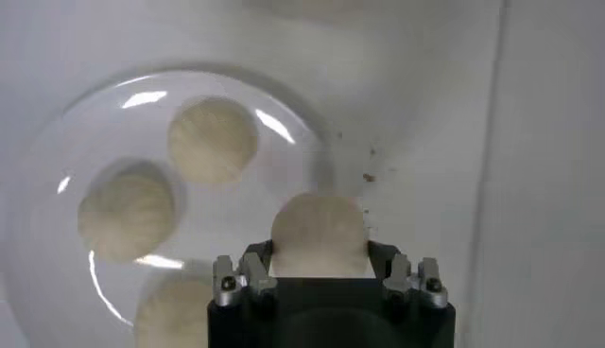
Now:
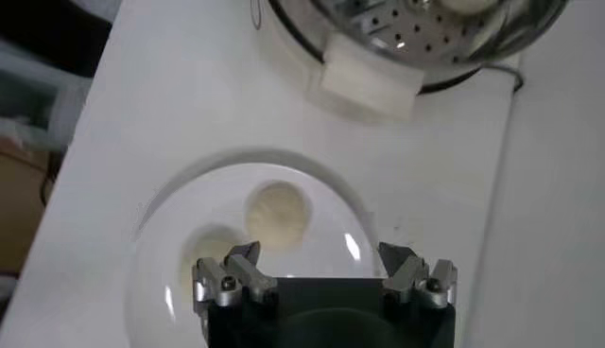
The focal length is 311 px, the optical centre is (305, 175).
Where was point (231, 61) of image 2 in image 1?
out of view
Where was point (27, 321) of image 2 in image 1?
out of view
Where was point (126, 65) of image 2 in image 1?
out of view
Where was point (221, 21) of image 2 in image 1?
out of view
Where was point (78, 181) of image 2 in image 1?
out of view
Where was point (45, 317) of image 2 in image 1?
out of view
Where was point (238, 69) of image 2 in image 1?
out of view
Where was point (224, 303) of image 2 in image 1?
on the gripper
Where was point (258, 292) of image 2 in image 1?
on the gripper
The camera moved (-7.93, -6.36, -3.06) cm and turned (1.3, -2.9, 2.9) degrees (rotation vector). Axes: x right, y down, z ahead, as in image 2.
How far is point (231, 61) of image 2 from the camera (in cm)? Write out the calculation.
Match in image 1: out of view, so can't triangulate
Depth ≈ 41.0 cm
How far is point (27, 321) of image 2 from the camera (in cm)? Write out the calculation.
Match in image 1: out of view, so can't triangulate
Depth ≈ 34.9 cm
